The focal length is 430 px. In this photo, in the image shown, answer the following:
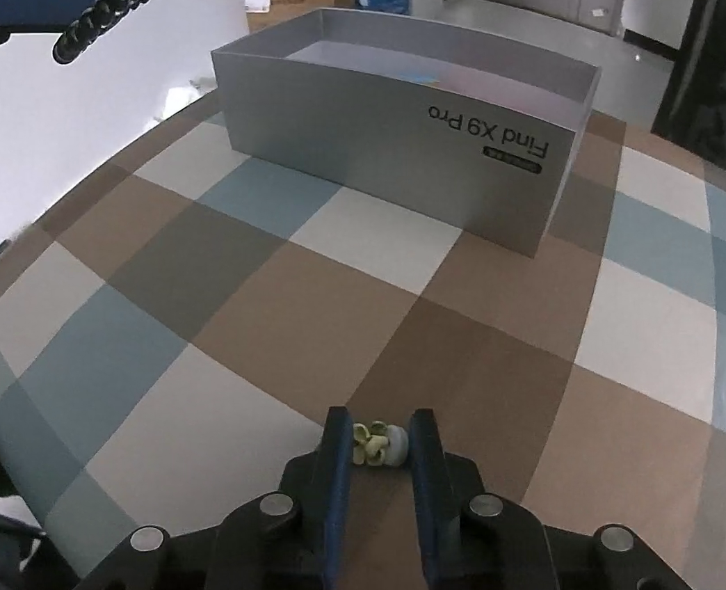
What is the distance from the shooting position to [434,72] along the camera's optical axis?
229mm

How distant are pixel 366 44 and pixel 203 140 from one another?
0.390 feet

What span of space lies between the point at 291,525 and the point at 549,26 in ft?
7.69

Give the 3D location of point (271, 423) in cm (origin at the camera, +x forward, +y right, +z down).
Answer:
(13.1, -2.9, 4.1)

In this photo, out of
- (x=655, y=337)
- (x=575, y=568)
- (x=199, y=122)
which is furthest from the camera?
(x=199, y=122)

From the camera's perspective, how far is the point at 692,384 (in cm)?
12.7

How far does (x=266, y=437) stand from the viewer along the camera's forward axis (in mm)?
128

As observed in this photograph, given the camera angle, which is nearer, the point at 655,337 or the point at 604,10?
the point at 655,337

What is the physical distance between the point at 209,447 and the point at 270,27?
221 mm

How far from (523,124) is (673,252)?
0.368 ft

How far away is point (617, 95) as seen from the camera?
1.21 metres

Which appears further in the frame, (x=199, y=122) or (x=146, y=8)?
(x=146, y=8)

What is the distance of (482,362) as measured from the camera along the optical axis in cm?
14.2

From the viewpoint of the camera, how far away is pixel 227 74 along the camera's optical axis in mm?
192

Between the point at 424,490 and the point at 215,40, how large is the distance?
123.6cm

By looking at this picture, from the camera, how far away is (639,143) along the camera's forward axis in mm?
238

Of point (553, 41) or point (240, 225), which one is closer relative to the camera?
point (240, 225)

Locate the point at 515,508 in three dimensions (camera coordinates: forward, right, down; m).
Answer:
(0.070, 0.028, 0.040)

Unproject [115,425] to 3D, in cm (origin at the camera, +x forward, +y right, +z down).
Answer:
(12.9, -8.8, 4.5)

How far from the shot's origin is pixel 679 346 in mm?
139

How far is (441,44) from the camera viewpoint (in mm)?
215

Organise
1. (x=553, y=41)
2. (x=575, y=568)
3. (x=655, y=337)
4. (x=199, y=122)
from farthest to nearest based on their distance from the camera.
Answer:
1. (x=553, y=41)
2. (x=199, y=122)
3. (x=655, y=337)
4. (x=575, y=568)

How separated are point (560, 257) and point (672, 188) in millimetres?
117
